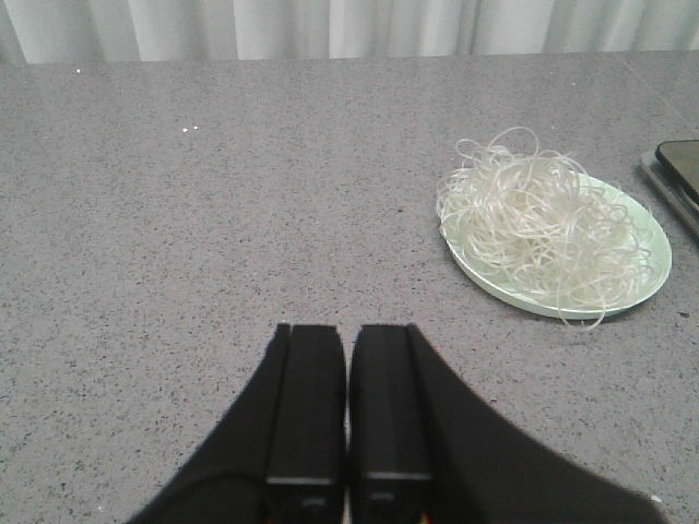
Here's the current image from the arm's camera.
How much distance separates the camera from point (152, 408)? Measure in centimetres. Roughly 35 cm.
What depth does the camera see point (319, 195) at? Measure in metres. 0.52 m, roughly.
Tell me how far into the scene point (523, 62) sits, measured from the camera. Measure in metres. 0.75 m from the camera.
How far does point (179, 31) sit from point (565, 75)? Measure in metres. My estimate is 0.52 m.
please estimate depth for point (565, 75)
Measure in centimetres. It's about 71 cm away.
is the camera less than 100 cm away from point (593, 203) yes
